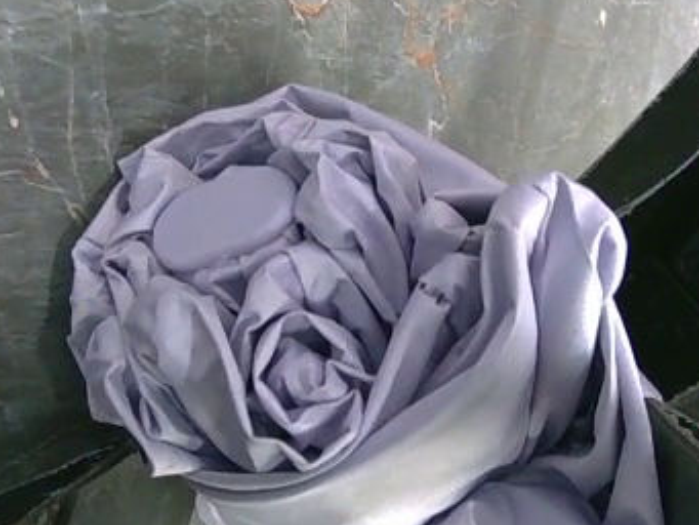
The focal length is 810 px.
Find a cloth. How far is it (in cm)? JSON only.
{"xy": [357, 335], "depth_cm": 11.2}
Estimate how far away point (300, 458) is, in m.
0.104
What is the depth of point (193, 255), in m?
0.111
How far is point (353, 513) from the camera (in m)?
0.113
